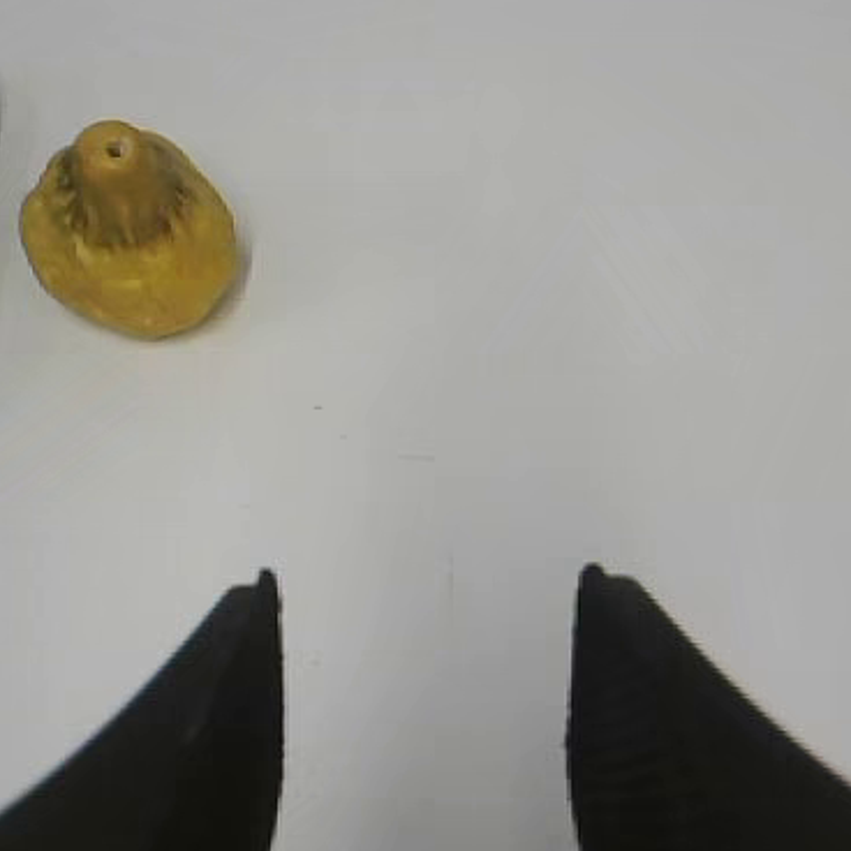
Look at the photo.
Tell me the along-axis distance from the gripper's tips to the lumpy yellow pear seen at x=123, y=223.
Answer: Something like 26.3 cm.
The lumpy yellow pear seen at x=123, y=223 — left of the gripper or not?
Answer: Yep
